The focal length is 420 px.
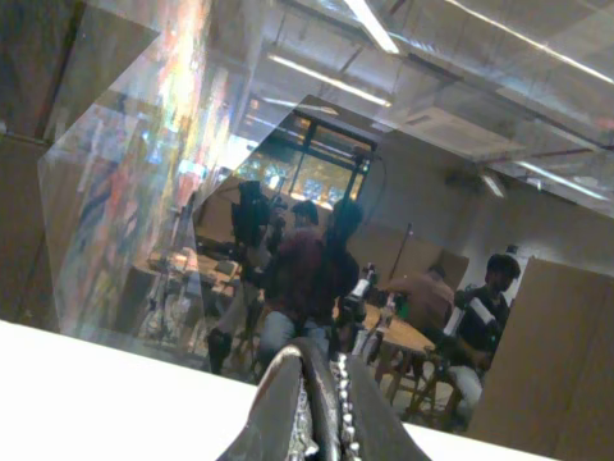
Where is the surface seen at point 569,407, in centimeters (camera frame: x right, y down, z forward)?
(70.6, 47.6, 107.6)

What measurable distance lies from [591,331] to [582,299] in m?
0.09

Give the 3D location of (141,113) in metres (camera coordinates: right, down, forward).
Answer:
(-0.280, -0.198, 0.714)

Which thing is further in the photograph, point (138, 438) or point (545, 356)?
point (545, 356)

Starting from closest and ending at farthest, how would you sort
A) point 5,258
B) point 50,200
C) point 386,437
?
point 386,437
point 50,200
point 5,258

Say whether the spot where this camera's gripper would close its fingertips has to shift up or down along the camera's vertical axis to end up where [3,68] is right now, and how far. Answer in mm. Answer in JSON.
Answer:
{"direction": "up", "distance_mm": 296}

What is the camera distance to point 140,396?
0.56 meters

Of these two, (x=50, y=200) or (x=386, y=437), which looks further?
(x=50, y=200)

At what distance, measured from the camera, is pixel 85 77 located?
0.72m

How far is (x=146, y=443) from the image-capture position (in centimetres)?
55.4

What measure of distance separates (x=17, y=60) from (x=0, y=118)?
9.8 cm

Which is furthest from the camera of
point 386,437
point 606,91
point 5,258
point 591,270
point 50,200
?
point 606,91

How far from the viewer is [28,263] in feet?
2.23

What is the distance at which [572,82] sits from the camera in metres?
1.79

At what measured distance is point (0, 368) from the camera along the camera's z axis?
0.53m

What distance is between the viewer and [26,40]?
2.257 ft

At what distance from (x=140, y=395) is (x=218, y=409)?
105mm

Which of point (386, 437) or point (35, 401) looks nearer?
point (386, 437)

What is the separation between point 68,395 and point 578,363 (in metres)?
1.18

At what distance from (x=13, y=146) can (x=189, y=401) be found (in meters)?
0.50

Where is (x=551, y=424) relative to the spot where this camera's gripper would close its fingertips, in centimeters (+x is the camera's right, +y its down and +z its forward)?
(66.9, 49.8, 100.6)

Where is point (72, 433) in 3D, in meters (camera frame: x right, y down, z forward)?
(-0.298, 0.258, 0.536)

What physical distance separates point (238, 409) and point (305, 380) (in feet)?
1.83

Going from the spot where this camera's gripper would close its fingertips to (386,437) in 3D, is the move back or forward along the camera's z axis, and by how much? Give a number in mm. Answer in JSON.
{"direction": "back", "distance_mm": 35}

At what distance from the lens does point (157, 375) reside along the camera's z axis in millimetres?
578

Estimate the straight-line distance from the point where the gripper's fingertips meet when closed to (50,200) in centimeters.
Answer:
66.6

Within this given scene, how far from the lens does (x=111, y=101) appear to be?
0.68 m
